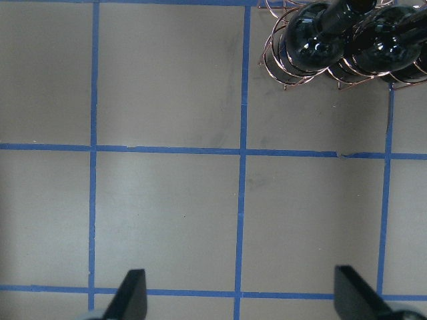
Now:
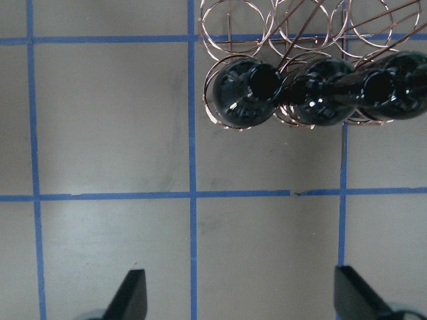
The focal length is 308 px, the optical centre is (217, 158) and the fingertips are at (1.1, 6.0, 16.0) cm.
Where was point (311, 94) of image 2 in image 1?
[381, 37]
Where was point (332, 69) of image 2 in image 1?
[400, 12]
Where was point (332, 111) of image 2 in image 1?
[400, 52]
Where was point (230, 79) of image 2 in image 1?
[305, 21]
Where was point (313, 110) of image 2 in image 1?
[381, 53]
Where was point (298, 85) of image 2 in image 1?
[367, 31]
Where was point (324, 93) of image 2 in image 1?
[397, 32]
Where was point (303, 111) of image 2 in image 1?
[370, 56]
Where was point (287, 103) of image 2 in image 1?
[350, 55]
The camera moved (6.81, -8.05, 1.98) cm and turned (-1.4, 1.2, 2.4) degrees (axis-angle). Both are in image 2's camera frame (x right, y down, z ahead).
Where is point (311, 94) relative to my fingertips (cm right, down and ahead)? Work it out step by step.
Match in image 1: (381, 37)
Lens distortion: small
With the camera's turn undone = (381, 37) rotated by (1.4, -1.2, -2.4) degrees = (369, 23)
Shift in y = 23 - 94 = -71 px
Pixels from centre = 23 - 158 = -135 px
Depth = (focal length × move down - pixels from centre × move ahead) / shift = (308 × (-8.05) - (-135) × 1.98) / (-71) = (-2479.4 - (-267.3)) / (-71) = -2212.1 / (-71) = 31.2 cm
Right of the camera = (x - centre x) × depth / focal length = (311 - 217) × 31.2 / 308 = 9.5 cm
Down from the camera = (y - centre y) × depth / focal length = (94 - 158) × 31.2 / 308 = -6.5 cm
From the fingertips = (right, down, depth) - fingertips = (9.5, -6.5, 31.2) - (1.1, 6.0, 16.0) = (8.4, -12.5, 15.2) cm
Is that point where the fingertips would close? no
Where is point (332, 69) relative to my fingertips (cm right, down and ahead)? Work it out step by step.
Match in image 1: (400, 12)
Lens distortion: small
With the camera's turn undone = (400, 12) rotated by (1.4, -1.2, -2.4) degrees = (387, -3)
Shift in y = -3 - 69 = -72 px
Pixels from centre = -3 - 158 = -161 px
Depth = (focal length × move down - pixels from centre × move ahead) / shift = (308 × (-8.05) - (-161) × 1.98) / (-72) = (-2479.4 - (-318.78)) / (-72) = -2160.62 / (-72) = 30.0 cm
Right of the camera = (x - centre x) × depth / focal length = (332 - 217) × 30.0 / 308 = 11.2 cm
Down from the camera = (y - centre y) × depth / focal length = (69 - 158) × 30.0 / 308 = -8.7 cm
From the fingertips = (right, down, depth) - fingertips = (11.2, -8.7, 30.0) - (1.1, 6.0, 16.0) = (10.1, -14.7, 14.0) cm
Is that point where the fingertips would close? no
